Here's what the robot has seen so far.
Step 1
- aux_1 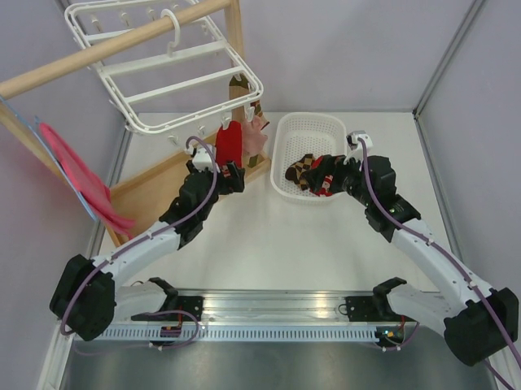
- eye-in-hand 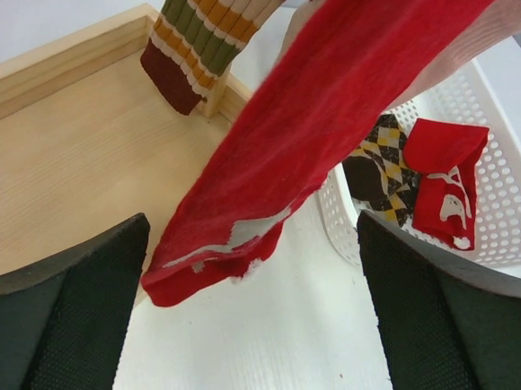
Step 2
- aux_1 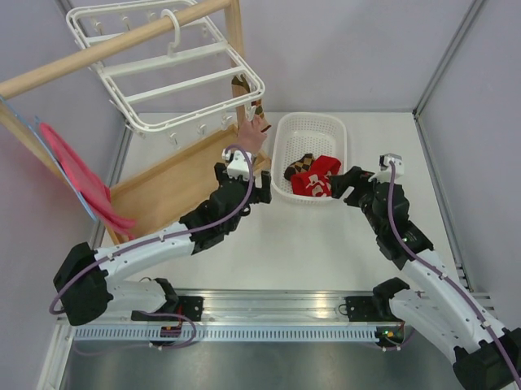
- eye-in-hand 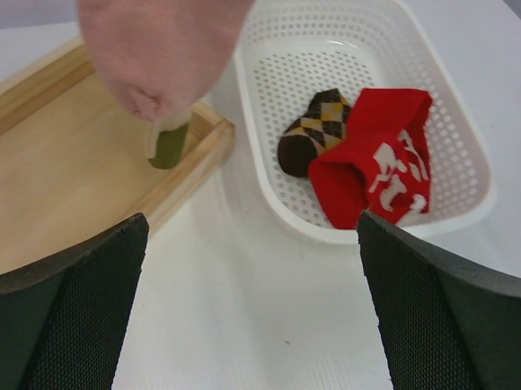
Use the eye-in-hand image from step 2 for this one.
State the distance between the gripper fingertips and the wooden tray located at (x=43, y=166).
about 338mm

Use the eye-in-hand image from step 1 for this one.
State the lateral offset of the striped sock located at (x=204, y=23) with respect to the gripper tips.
left by 35mm

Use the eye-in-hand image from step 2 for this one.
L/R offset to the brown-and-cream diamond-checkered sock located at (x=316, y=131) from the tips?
right by 76mm

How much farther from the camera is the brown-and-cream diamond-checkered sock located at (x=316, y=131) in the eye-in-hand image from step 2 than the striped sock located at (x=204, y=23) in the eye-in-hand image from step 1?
155mm

